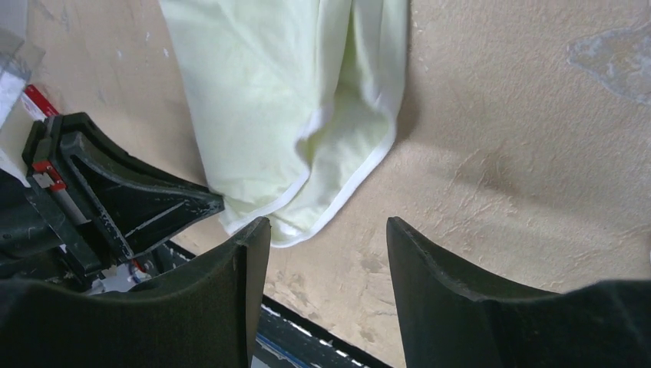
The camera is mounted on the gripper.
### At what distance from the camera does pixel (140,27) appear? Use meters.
0.252 meters, roughly.

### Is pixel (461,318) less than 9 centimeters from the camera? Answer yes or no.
yes

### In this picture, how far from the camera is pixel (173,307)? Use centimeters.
I'd say 5.8 centimeters.

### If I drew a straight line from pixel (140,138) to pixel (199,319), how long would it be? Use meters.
Around 0.323 meters, point to point.

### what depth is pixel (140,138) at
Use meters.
About 0.335 meters.

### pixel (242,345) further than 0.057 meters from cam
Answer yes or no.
yes

